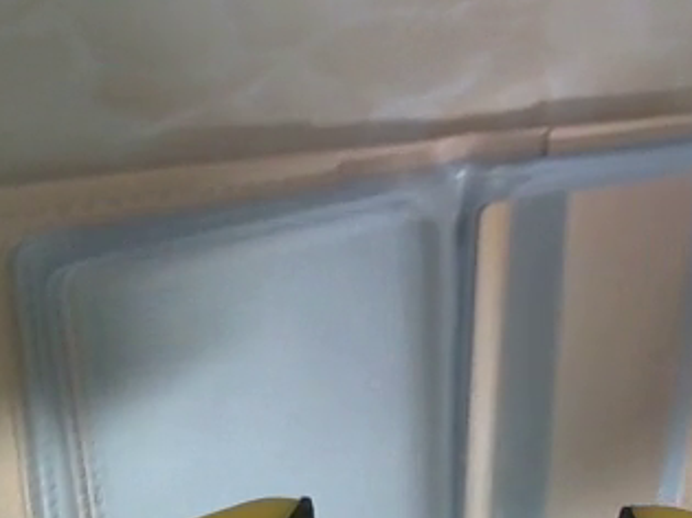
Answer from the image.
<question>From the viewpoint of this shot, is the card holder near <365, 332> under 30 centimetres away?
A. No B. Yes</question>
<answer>B</answer>
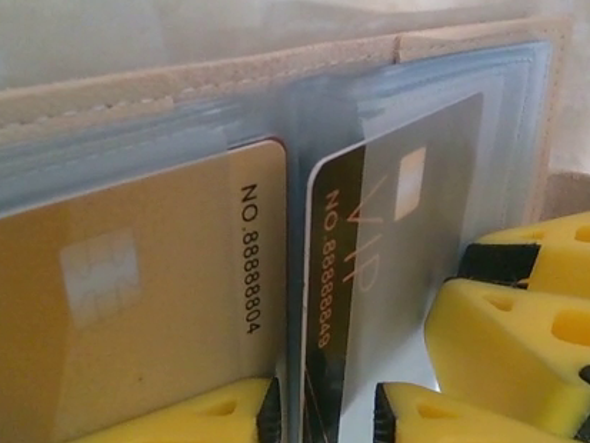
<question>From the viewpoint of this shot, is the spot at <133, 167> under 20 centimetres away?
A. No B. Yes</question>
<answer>B</answer>
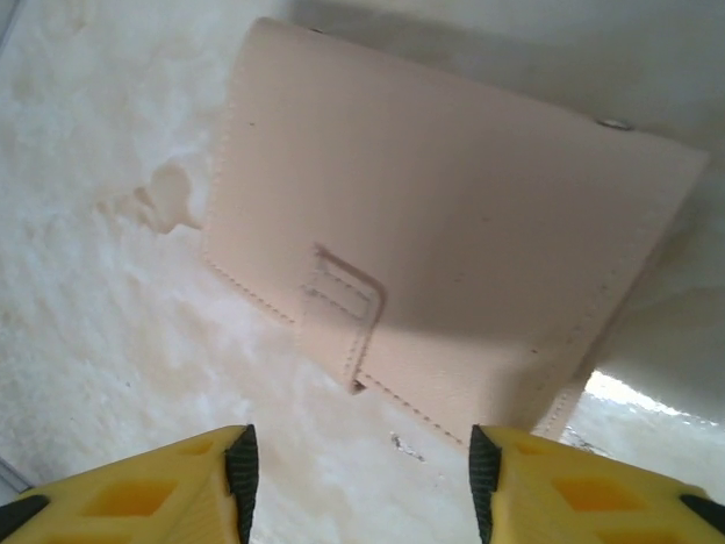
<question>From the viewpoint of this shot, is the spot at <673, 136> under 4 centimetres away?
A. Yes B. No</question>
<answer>B</answer>
